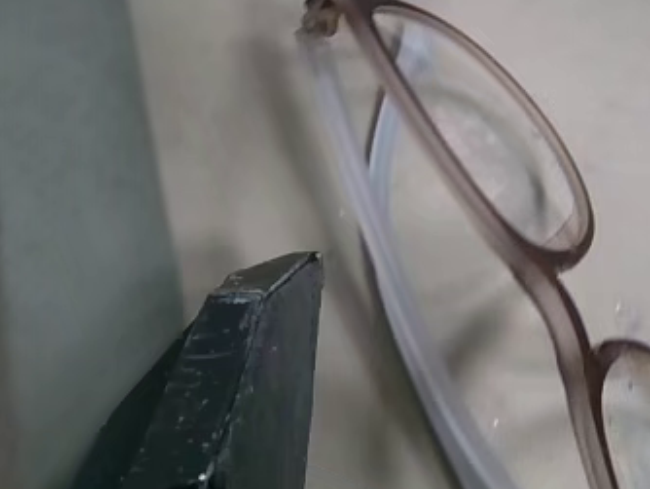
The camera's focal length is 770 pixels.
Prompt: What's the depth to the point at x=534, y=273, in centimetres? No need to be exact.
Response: Close to 12 cm.

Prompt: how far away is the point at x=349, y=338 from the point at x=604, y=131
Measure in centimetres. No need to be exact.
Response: 7 cm

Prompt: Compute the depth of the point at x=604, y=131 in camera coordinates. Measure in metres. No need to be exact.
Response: Depth: 0.14 m.

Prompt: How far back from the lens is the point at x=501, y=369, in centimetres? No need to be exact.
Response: I'd say 12 cm.

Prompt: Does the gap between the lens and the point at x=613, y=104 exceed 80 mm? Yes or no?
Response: Yes.

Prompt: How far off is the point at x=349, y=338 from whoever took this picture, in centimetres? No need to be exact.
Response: Maybe 12 cm.

